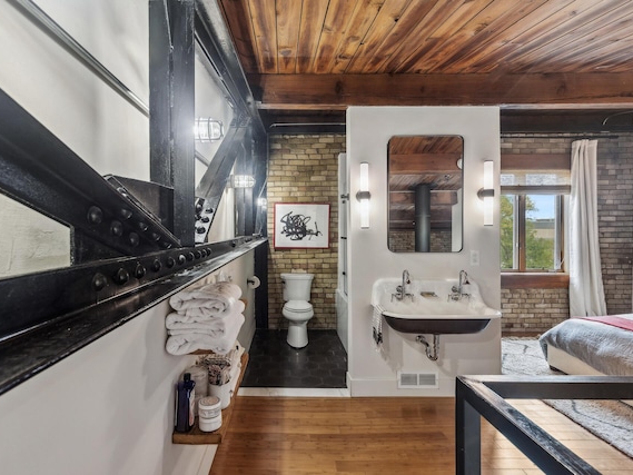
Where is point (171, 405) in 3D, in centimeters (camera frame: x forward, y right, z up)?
(122, -62, -71)

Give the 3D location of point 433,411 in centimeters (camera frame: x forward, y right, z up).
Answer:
(236, 92, -138)

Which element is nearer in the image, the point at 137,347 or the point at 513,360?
the point at 137,347

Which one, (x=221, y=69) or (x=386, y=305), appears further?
(x=386, y=305)

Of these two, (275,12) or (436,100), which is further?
(436,100)

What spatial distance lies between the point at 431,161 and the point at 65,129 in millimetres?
2675

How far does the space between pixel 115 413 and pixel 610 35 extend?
3.49m

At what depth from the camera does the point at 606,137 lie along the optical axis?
3967 mm

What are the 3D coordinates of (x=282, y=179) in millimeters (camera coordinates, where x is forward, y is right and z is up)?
(3941, -477, 787)

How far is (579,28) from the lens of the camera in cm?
203

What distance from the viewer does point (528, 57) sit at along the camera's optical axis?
2.38 meters

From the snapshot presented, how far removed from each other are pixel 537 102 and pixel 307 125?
233cm

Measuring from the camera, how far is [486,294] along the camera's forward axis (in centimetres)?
263

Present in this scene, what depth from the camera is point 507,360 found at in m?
3.28

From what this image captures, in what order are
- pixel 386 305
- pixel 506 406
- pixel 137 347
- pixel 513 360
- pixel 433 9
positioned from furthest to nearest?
pixel 513 360
pixel 386 305
pixel 433 9
pixel 137 347
pixel 506 406

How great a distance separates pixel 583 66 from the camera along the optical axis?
253cm

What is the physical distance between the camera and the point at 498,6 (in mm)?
1787

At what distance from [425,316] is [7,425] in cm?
221

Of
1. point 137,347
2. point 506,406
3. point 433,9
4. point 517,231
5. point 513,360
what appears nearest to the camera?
point 506,406

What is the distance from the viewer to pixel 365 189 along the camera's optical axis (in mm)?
2549

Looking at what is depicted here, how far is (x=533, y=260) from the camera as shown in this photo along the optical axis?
4.15 metres

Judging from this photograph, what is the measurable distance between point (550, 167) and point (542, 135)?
44 cm

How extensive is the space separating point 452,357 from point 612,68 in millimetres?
2808
